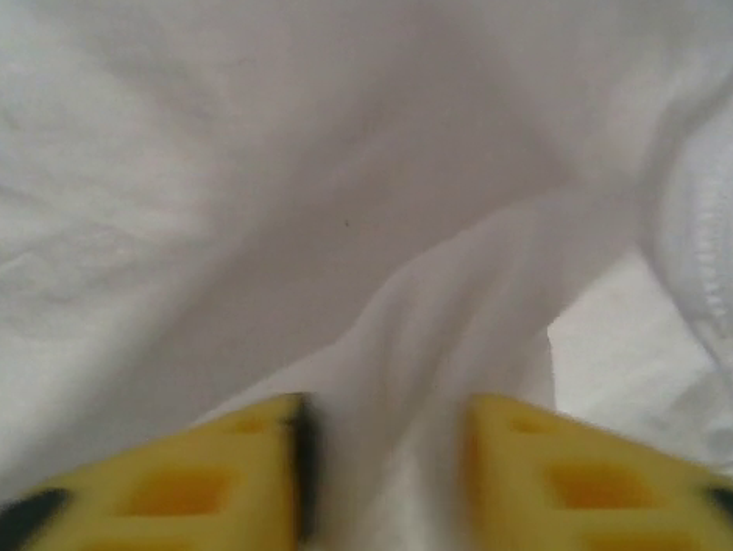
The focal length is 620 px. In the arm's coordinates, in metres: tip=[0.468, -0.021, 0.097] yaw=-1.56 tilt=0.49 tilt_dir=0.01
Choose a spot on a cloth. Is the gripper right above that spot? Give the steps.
Cloth: pixel (276, 100)
Going straight down, the gripper lands at: (387, 345)
Gap right in the picture ≈ -0.031 m
Gap up in the picture ≈ 0.066 m
Picture right, in the arm's axes = (cos(yaw), sin(yaw)) = (cos(-1.56), sin(-1.56)) = (0.011, -1.000)
Picture up, in the arm's axes = (-sin(yaw), cos(yaw)) = (1.000, 0.011)
Move = gap right × picture right + gap up × picture up = -0.031 × (0.011, -1.000) + 0.066 × (1.000, 0.011) = (0.066, 0.032) m
Goal = tip + move = (0.468, -0.021) + (0.066, 0.032) = (0.534, 0.011) m
Length of the move = √(0.066² + 0.032²) = 0.073 m
Lined up (within 0.02 m)? 0.073 ≥ 0.02, so no
